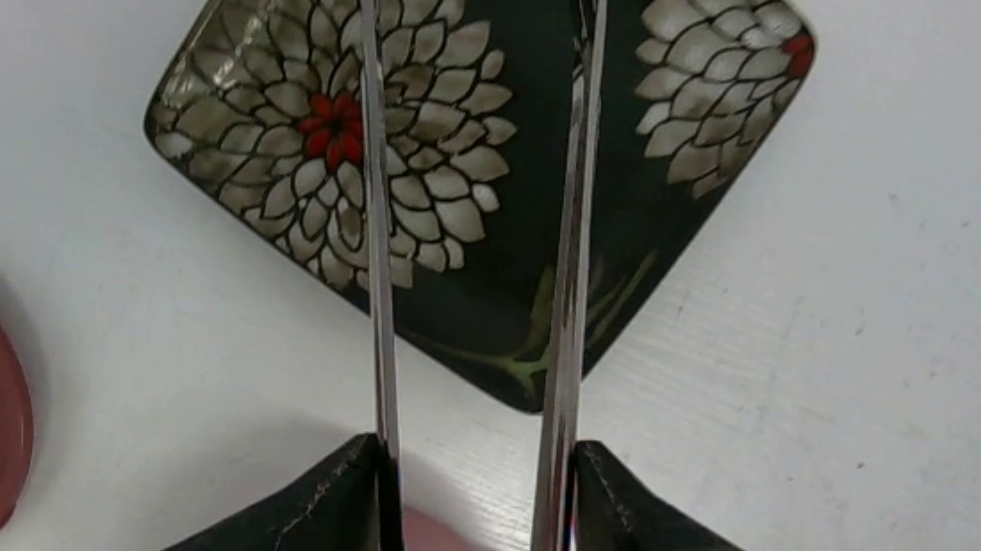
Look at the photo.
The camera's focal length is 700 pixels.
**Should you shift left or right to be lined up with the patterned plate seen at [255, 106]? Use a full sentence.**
To bring the tool in line with the patterned plate seen at [255, 106], nudge it left.

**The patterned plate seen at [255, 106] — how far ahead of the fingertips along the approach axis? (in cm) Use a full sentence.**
Along the gripper's pointing direction, the patterned plate seen at [255, 106] lies ahead of the fingertips by 16.4 centimeters.

